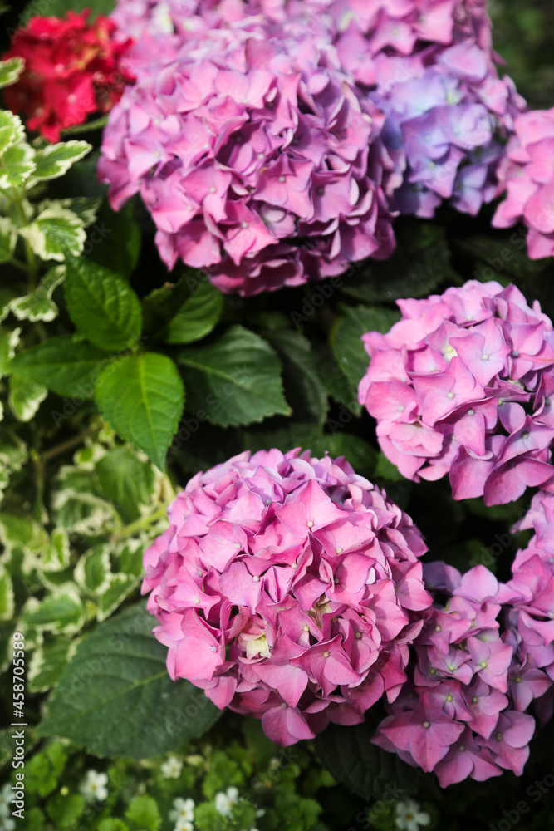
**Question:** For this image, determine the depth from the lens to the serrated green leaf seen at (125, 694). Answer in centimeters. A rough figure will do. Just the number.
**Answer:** 55

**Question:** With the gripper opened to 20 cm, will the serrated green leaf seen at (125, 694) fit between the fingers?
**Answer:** yes

